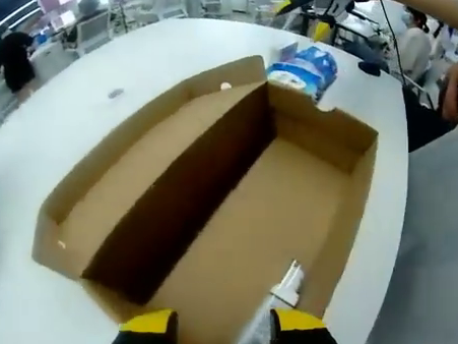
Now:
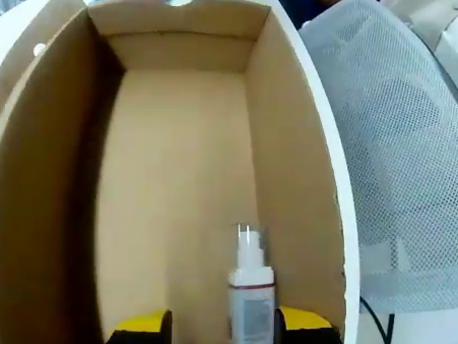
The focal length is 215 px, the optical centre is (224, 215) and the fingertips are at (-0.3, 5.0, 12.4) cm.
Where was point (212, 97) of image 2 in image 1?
[321, 182]
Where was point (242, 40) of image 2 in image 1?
[354, 150]
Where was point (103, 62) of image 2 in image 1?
[263, 122]
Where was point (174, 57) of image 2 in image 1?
[309, 143]
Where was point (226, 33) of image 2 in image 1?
[345, 142]
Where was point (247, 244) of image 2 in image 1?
[293, 275]
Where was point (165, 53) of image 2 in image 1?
[305, 137]
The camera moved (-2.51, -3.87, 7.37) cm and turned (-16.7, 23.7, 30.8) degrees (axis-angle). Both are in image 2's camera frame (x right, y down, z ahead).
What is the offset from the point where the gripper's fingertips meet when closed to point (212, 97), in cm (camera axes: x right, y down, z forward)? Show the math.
In image 1: (321, 182)
Lens distortion: too large to triangulate
Estimated depth ~ 17.9 cm
Right of the camera ~ -1.1 cm
Down from the camera ~ -11.0 cm
Offset = (right, down, depth) - fingertips = (-1.1, -11.0, 17.9) - (-0.3, 5.0, 12.4) = (-0.8, -16.0, 5.5) cm
Is that point where the fingertips would close? no
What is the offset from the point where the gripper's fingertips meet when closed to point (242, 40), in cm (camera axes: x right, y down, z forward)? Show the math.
In image 1: (354, 150)
Lens distortion: too large to triangulate
Estimated depth ~ 14.6 cm
Right of the camera ~ 1.6 cm
Down from the camera ~ -15.9 cm
Offset = (right, down, depth) - fingertips = (1.6, -15.9, 14.6) - (-0.3, 5.0, 12.4) = (1.9, -20.9, 2.2) cm
Is that point where the fingertips would close? no
